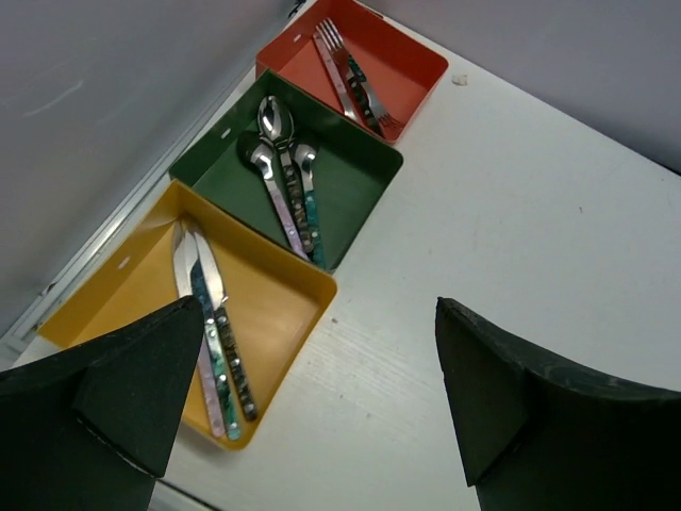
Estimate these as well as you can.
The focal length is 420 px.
- Camera distance of the spot at (x=238, y=36)? Tell me briefly.
- Somewhere near 0.57 metres.
- Give the depth of the spot at (x=151, y=364) relative to the camera. Answer in a sentence.
- It's 0.11 metres away.
- If I'm looking through this camera, how far away is the spot at (x=532, y=183)? Answer in a sentence.
- It's 0.60 metres away.
- Identify the one closer to the camera: the spot at (x=518, y=85) or the spot at (x=325, y=215). Answer in a sentence.
- The spot at (x=325, y=215) is closest.
- Where along the depth axis is the spot at (x=354, y=399), counting from the camera? Answer in a sentence.
- The spot at (x=354, y=399) sits about 0.43 metres away.
- Could you tell me how far apart the spot at (x=151, y=364) and the spot at (x=518, y=85) really are? Tell me briefly.
- 0.74 metres
- distance camera the spot at (x=22, y=94)
Tell me briefly.
- 0.31 metres or so.
